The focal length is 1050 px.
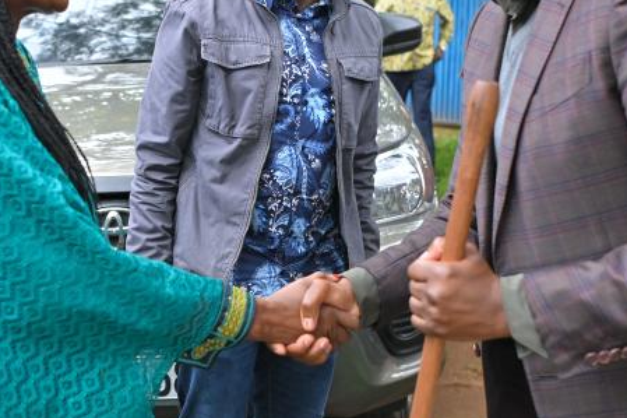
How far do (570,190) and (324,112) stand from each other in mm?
1433

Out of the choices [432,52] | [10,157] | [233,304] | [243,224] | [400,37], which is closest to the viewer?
[10,157]

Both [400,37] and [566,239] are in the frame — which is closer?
[566,239]

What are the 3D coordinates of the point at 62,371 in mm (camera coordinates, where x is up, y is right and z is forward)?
(-272, -422, 1754)

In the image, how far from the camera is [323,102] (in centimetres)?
308

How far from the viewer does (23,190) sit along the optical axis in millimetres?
1639

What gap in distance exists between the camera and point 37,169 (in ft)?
5.52

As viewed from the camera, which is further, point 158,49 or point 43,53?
point 43,53

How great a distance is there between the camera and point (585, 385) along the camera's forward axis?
177 cm

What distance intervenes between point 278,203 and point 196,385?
555mm

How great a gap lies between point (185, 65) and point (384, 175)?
125 centimetres

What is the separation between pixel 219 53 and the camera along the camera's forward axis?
9.65ft

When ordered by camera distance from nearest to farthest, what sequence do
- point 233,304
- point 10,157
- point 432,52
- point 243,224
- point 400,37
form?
point 10,157, point 233,304, point 243,224, point 400,37, point 432,52

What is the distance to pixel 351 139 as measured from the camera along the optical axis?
10.3ft

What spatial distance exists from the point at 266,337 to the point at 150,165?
922mm

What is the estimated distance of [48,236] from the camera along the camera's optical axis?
5.50 ft

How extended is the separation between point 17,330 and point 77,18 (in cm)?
334

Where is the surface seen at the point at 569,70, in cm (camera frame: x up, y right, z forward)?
(22, 40, 168)

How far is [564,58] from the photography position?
1695mm

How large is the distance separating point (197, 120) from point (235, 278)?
468mm

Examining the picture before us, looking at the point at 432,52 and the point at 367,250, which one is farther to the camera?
the point at 432,52

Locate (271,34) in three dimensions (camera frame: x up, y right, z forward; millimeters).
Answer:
(499, -121, 2998)

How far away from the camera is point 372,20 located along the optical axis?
3.29 m
